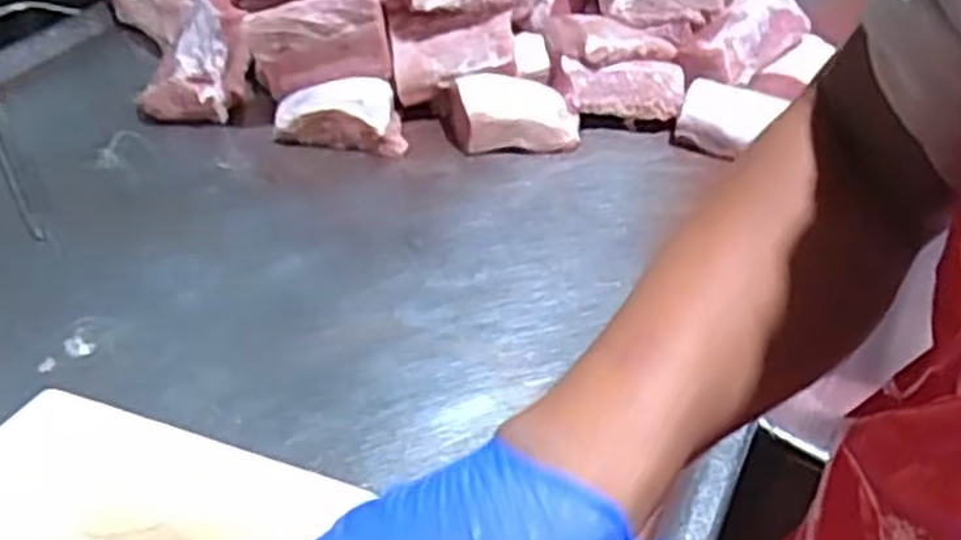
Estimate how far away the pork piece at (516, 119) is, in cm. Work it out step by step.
Edges: (441, 118), (578, 116)
Physical span ≈ 16.6 cm
Apparent span = √((578 - 441)² + (118 - 116)²) = 137 px
Focal length ≈ 940 px
Distance = focal length · physical span / apparent span = 940 · 16.6 / 137 = 113.9 cm
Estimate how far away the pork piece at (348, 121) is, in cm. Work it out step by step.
Edges: (273, 123), (407, 140)
Physical span ≈ 16.2 cm
Apparent span = √((407 - 273)² + (140 - 123)²) = 135 px
Distance = focal length · physical span / apparent span = 940 · 16.2 / 135 = 112.8 cm
